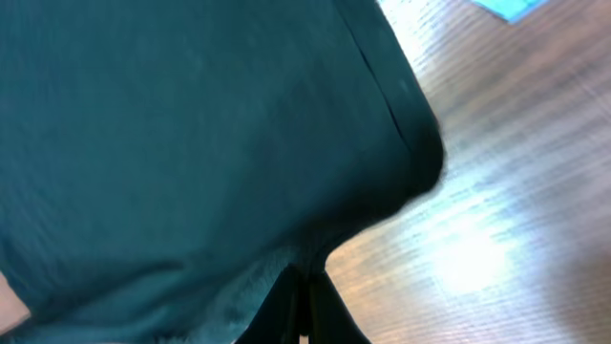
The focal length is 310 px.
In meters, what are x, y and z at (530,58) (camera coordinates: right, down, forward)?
(0.088, -0.043, 0.119)

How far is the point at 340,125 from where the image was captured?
0.508 feet

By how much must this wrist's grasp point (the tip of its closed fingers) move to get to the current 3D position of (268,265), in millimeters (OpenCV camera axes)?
(-23, 30, 118)

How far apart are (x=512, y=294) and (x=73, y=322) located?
0.407 metres

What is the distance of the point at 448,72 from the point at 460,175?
0.049m

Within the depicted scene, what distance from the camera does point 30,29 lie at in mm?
212

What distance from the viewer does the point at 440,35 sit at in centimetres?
12.7

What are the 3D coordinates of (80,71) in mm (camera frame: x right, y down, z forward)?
(-152, -68, 210)

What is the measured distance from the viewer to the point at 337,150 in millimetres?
160

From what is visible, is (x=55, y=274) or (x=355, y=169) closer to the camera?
(x=355, y=169)

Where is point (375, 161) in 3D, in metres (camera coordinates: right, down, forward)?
(0.037, -0.004, 0.158)

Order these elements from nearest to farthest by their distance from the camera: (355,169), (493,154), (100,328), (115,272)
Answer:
(493,154), (355,169), (115,272), (100,328)

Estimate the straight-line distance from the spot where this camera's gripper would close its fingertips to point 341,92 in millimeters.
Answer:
92

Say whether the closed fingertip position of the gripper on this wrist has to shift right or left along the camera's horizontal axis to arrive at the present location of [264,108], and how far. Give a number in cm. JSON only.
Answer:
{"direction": "left", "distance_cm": 2.0}

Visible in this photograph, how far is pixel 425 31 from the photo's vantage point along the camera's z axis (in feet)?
0.420

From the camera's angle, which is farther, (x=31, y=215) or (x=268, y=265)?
(x=31, y=215)

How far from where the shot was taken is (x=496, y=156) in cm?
13.7

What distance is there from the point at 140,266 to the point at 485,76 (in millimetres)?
284

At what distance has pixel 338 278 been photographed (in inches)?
7.98

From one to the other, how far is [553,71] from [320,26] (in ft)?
0.310

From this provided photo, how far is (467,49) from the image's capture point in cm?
12.5

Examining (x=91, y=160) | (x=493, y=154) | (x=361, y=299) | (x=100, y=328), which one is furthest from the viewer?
(x=100, y=328)

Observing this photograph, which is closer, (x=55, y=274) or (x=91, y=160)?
(x=91, y=160)

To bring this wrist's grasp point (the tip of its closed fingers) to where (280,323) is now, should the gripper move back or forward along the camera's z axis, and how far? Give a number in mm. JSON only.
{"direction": "back", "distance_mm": 35}

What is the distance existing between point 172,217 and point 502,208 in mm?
211

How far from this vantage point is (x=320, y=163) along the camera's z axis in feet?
0.547

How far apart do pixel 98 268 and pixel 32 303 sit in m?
0.169
